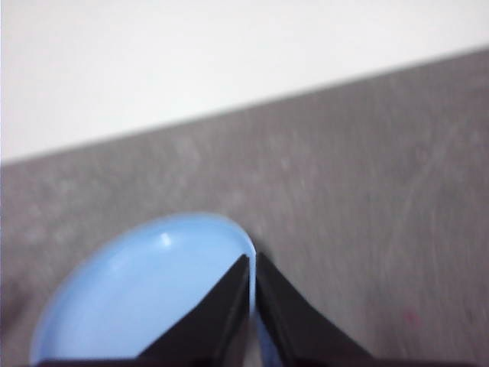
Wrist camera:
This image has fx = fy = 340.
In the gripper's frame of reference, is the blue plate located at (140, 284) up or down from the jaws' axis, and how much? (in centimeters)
15.1 cm down.
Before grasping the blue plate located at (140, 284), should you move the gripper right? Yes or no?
No.
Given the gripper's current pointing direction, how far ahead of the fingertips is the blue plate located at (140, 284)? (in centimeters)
Approx. 18.5 cm.
